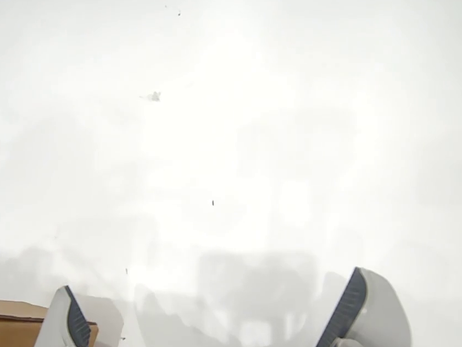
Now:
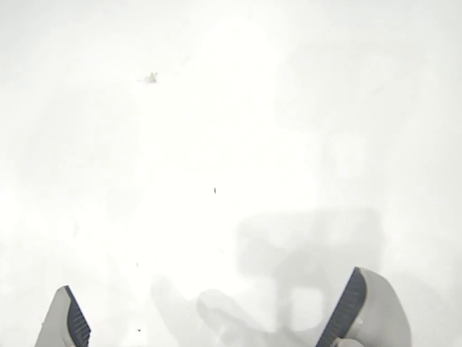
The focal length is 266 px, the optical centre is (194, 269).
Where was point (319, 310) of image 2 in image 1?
[308, 321]
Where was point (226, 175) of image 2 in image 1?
[222, 192]
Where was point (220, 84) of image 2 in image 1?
[220, 111]
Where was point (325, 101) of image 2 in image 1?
[315, 137]
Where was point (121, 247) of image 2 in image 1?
[108, 254]
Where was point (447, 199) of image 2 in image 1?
[417, 226]
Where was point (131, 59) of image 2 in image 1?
[133, 78]
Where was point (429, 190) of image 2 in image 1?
[403, 218]
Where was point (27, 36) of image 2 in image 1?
[22, 42]
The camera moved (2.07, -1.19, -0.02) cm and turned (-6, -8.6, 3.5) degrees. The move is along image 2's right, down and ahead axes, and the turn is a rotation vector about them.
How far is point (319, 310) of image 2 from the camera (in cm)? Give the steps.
Same point in image 1: (308, 321)
Lens distortion: small
Corrected for the turn = (308, 321) rotated by (6, 8.6, -3.5) degrees = (359, 287)
Parallax in x = 359 - 319 = 40 px
Pixels from centre = 359 - 194 = 165 px
Depth = (focal length * move right - pixels from centre * move ahead) / parallax = (266 * 2.07 - 165 * (-0.02)) / 40 = (550.62 - (-3.3)) / 40 = 553.92 / 40 = 13.8 cm
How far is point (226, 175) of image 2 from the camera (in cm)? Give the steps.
Same point in image 1: (222, 192)
Lens distortion: small
Corrected for the turn = (222, 192) rotated by (6, 8.6, -3.5) degrees = (259, 155)
Parallax in x = 259 - 226 = 33 px
Pixels from centre = 259 - 194 = 65 px
Depth = (focal length * move right - pixels from centre * move ahead) / parallax = (266 * 2.07 - 65 * (-0.02)) / 33 = (550.62 - (-1.3)) / 33 = 551.92 / 33 = 16.7 cm
